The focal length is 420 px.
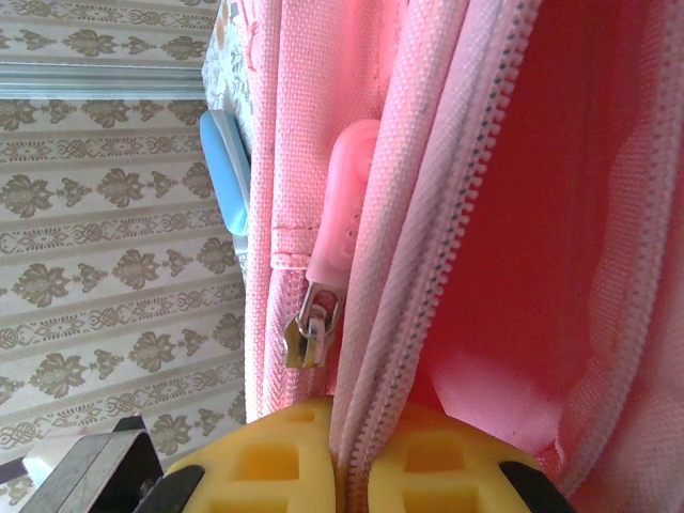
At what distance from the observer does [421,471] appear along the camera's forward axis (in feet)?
0.200

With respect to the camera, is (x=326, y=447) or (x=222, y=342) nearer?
(x=326, y=447)

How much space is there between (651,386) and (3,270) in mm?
787

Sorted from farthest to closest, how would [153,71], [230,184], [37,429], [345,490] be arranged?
[153,71]
[37,429]
[230,184]
[345,490]

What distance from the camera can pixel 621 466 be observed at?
0.264 ft

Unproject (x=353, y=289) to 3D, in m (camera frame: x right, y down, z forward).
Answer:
(0.001, 0.005, 0.069)

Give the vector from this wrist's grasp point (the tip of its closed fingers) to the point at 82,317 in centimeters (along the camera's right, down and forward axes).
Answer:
(-41.9, 6.3, 56.5)

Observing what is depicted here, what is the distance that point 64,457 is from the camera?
0.139m

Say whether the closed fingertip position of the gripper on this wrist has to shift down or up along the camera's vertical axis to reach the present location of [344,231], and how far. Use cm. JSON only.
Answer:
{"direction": "up", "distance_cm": 4.0}

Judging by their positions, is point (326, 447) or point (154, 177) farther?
point (154, 177)

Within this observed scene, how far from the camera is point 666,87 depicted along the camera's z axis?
0.072 meters

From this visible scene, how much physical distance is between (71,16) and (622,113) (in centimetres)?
71.3

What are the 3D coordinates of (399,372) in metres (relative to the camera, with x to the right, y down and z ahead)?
(0.008, 0.018, 0.064)

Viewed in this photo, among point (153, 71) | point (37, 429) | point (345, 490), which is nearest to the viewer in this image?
point (345, 490)

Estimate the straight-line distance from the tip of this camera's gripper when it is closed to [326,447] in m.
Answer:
0.026

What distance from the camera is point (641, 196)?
0.253 feet

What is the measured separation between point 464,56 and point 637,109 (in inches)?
1.74

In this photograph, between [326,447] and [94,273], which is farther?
[94,273]

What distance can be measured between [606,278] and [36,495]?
16.6 cm

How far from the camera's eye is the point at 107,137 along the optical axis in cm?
70.5

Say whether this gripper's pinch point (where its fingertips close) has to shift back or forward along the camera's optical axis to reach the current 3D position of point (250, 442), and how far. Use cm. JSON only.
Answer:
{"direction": "back", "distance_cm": 2.5}

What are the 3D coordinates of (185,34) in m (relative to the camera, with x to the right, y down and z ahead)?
(-0.252, -0.349, 0.651)

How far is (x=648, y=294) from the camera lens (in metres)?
0.077

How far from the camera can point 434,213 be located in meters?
0.060

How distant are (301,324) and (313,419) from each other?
0.018 meters

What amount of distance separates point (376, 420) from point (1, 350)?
2.475 ft

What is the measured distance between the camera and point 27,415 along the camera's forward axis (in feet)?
2.009
